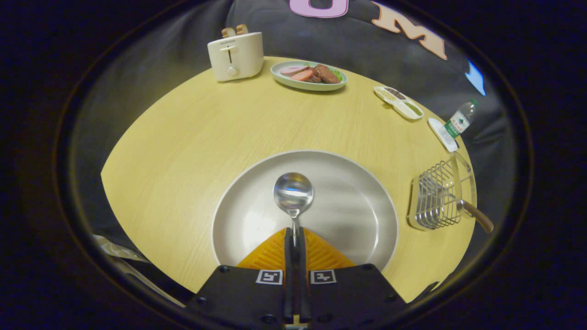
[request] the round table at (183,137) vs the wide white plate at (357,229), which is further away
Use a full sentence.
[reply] In terms of distance to the camera, between the round table at (183,137) and the wide white plate at (357,229) the larger belongs to the round table.
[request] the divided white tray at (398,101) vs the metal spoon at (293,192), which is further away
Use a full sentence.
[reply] In terms of distance to the camera, between the divided white tray at (398,101) and the metal spoon at (293,192) the larger belongs to the divided white tray.
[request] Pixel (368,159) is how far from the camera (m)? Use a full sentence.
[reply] Along the camera's viewing axis, pixel (368,159) is 0.229 m out.
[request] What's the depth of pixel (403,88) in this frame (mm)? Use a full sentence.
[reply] Measured from the camera, pixel (403,88) is 407 mm away.
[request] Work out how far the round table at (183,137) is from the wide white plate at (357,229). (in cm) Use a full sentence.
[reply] The actual distance between the round table at (183,137) and the wide white plate at (357,229) is close to 33.8 cm.
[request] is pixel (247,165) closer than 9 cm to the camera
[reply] Nope.
